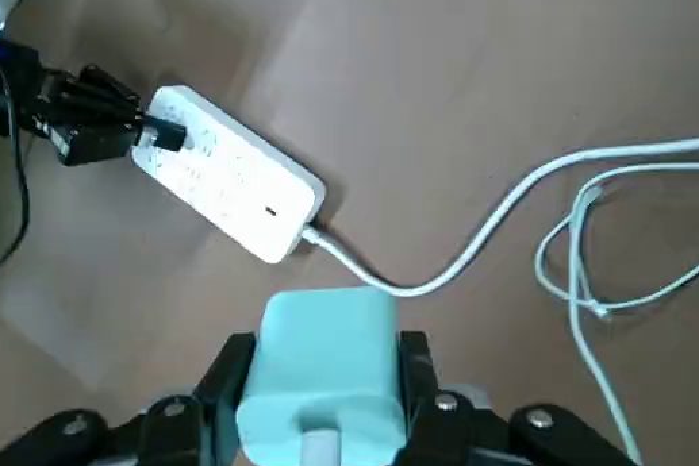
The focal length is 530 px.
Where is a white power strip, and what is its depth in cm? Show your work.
Pixel: (250, 188)
Endpoints: (196, 210), (252, 132)
Apparent span = √((252 - 196)² + (210 - 132)²) = 96 px
Actual span ≈ 9.2 cm
Depth = focal length · actual span / apparent span = 530 · 9.2 / 96 = 50.8 cm
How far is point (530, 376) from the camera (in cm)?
45.0
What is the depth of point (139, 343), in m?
0.580
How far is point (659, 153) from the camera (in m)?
0.387
